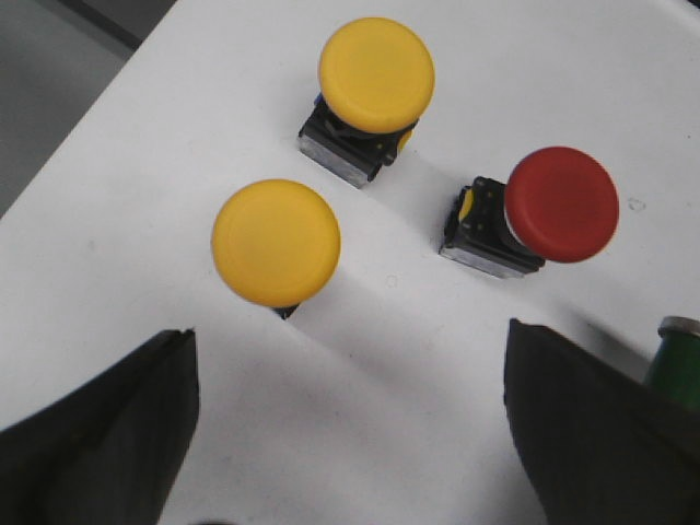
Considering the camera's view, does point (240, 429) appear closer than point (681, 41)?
Yes

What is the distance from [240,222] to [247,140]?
0.296 feet

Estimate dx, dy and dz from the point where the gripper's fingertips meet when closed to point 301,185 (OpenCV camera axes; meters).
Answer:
(-0.015, -0.050, 0.049)

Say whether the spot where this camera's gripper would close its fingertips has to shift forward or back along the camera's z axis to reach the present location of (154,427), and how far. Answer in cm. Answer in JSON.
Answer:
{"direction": "back", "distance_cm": 2.4}

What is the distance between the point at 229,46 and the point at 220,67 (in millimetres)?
11

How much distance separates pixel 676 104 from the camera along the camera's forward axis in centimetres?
27.6

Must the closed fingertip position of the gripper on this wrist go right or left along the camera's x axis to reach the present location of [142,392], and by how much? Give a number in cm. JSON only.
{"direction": "left", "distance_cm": 3.3}

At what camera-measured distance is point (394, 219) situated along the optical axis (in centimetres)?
24.3

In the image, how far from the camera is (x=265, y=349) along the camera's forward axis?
0.23 m

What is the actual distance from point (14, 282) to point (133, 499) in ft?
0.54

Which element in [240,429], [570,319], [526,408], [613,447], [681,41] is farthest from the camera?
[681,41]

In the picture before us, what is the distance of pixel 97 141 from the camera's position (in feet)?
0.75

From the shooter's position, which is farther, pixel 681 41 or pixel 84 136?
pixel 681 41

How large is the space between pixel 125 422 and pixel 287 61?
0.20m

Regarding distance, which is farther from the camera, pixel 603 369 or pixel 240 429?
pixel 240 429

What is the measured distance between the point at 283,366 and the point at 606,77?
211 millimetres

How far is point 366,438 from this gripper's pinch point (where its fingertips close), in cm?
12.0

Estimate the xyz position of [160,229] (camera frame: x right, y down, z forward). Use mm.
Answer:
(-80, -5, 227)

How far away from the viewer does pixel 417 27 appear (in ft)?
0.86

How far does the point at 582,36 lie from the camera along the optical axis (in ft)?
0.90

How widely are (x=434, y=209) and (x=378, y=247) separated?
0.03 metres

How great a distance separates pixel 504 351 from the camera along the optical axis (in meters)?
0.24

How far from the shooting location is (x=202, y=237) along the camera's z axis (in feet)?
0.75

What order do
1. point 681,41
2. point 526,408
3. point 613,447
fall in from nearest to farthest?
point 613,447
point 526,408
point 681,41

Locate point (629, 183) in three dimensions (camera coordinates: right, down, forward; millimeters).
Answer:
(135, -28, 264)

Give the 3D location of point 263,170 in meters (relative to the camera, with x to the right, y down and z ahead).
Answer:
(-0.039, -0.031, 0.238)

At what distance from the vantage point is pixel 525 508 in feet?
0.76
